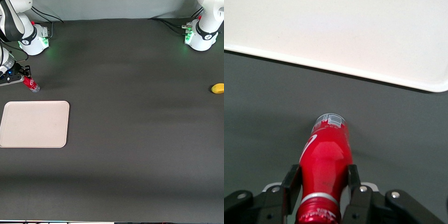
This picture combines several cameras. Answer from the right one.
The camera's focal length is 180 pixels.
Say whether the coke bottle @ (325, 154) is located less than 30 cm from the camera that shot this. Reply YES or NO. YES
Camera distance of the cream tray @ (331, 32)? Looks like 24.2 cm.
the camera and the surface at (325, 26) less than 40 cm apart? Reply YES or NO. YES
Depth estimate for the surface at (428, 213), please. 8.6 cm from the camera.
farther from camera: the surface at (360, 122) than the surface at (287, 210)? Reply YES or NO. YES
